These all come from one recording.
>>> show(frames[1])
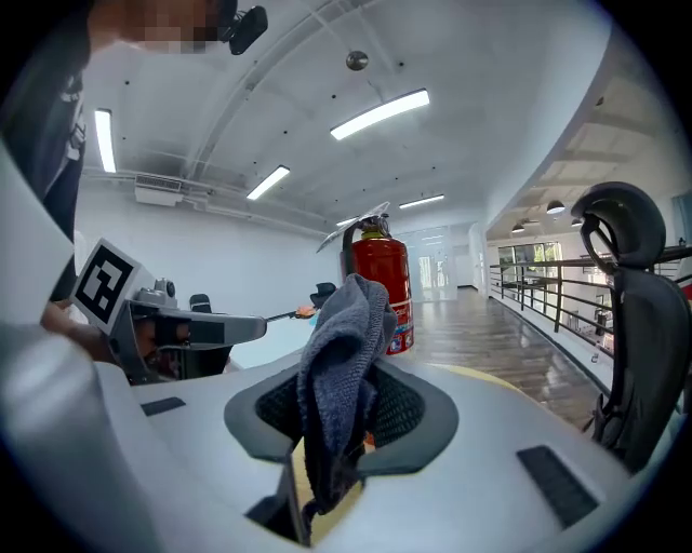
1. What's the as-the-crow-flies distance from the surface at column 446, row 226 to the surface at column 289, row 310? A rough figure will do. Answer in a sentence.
As the crow flies, the surface at column 446, row 226 to the surface at column 289, row 310 is 5.7 meters.
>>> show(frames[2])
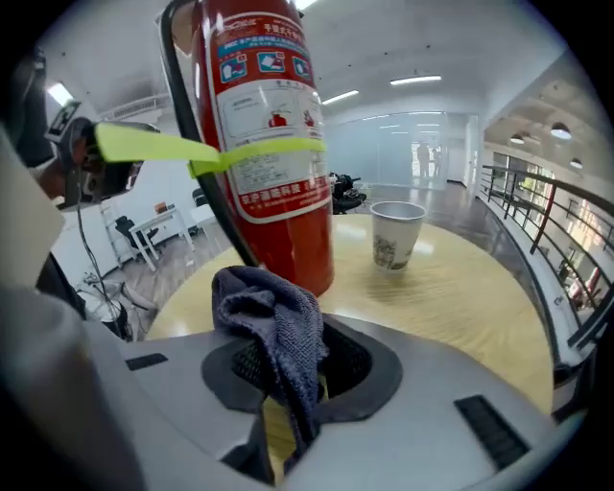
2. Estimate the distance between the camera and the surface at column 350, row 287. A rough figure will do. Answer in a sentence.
The distance from the camera to the surface at column 350, row 287 comes out to 0.2 meters.
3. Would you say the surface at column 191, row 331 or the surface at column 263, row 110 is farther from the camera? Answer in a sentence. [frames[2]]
Between the surface at column 263, row 110 and the surface at column 191, row 331, the one that lies farther from the camera is the surface at column 191, row 331.
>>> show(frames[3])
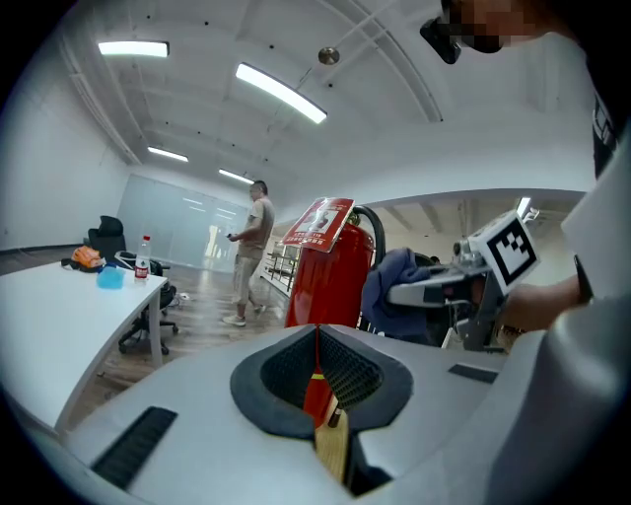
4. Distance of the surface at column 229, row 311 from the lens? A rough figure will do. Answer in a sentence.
The distance from the camera to the surface at column 229, row 311 is 2.1 meters.
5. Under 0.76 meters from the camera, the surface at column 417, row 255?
Yep.
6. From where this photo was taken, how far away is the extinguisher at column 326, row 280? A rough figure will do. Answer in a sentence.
The extinguisher at column 326, row 280 sits 0.2 meters from the camera.
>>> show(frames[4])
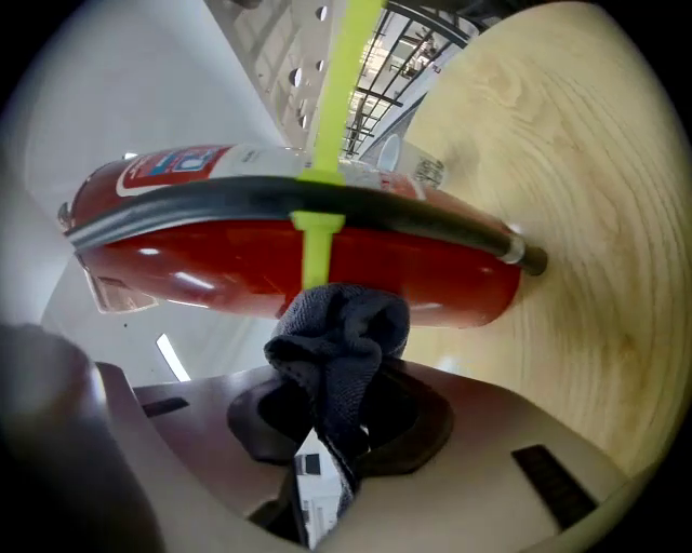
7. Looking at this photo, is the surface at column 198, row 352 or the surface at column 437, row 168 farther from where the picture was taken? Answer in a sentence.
Comparing how far the surface at column 198, row 352 and the surface at column 437, row 168 are from the camera, the farther is the surface at column 198, row 352.
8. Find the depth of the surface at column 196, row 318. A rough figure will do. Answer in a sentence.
In camera coordinates, the surface at column 196, row 318 has a depth of 3.2 meters.
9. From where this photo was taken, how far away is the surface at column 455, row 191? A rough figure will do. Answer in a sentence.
From the viewpoint of this photo, the surface at column 455, row 191 is 0.2 meters away.
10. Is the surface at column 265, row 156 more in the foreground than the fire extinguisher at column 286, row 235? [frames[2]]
Yep.
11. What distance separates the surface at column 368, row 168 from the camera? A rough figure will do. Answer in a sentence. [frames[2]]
Relative to the camera, the surface at column 368, row 168 sits at a depth of 4.6 meters.
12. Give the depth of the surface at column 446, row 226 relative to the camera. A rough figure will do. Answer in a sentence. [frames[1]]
The distance from the camera to the surface at column 446, row 226 comes out to 4.6 meters.
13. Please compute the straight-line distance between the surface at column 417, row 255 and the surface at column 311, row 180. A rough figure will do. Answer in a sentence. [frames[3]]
In the real scene, the surface at column 417, row 255 and the surface at column 311, row 180 are separated by 4.2 meters, point to point.
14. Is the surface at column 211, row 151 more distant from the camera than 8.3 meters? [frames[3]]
Nope.
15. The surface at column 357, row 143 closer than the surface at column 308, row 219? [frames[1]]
Yep.
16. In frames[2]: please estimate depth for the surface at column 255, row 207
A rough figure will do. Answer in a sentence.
Along the camera's viewing axis, the surface at column 255, row 207 is 0.1 meters out.
